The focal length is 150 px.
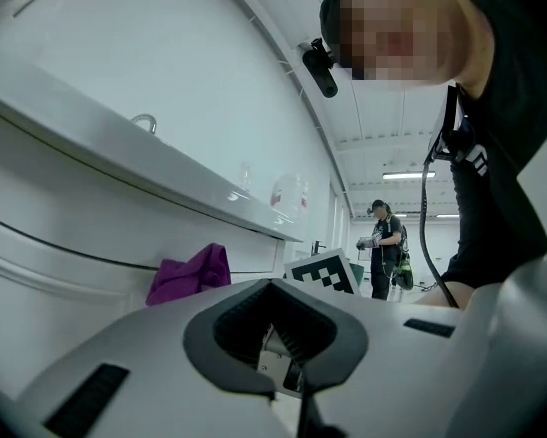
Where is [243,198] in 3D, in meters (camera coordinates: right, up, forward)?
(-0.048, 0.033, 0.238)

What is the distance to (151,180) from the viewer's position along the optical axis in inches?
4.88

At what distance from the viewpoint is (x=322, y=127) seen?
7.456 feet

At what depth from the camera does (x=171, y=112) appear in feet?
1.670

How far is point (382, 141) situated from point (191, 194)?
337.4 cm

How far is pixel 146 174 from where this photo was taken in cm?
11.8

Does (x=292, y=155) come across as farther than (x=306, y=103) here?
No

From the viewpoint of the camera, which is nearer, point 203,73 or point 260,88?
point 203,73

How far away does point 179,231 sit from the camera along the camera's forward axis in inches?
7.73

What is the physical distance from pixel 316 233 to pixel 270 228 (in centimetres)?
203.4

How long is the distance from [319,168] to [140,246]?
8.554 feet

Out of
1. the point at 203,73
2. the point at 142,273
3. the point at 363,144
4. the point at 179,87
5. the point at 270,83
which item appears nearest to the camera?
the point at 142,273

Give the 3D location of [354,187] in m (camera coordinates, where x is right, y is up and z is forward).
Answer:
(2.411, 0.906, 4.114)

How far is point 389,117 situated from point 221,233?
123.25 inches

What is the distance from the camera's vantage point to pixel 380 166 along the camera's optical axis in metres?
3.105

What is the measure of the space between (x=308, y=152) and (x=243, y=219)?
80.23 inches

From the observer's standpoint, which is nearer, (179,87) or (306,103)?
(179,87)

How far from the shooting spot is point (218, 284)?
187mm

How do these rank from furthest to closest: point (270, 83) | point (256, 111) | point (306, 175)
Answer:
point (306, 175), point (270, 83), point (256, 111)

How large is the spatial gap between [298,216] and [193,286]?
1.007 m

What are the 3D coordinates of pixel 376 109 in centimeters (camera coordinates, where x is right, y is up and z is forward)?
(170.1, 174.9, 181.5)

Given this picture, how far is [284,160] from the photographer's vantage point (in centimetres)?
138.8

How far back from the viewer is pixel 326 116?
2251 millimetres
